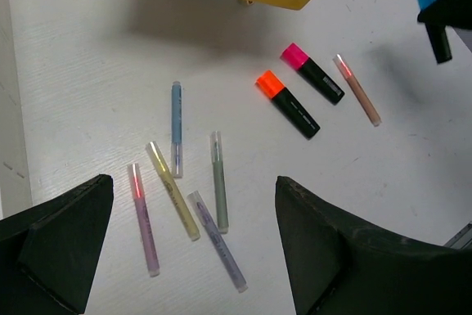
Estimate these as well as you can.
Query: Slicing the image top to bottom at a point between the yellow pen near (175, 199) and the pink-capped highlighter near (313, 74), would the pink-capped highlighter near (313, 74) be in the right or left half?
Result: right
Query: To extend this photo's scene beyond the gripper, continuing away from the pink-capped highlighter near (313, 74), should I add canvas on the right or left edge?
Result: left
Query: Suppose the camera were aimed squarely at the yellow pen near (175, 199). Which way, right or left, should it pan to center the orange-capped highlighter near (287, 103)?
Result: right
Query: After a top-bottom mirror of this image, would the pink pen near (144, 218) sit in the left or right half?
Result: left
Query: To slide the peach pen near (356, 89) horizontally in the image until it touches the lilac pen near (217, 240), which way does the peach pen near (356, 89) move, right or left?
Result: left
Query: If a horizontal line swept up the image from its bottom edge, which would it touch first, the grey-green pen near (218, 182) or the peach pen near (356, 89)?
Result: the grey-green pen
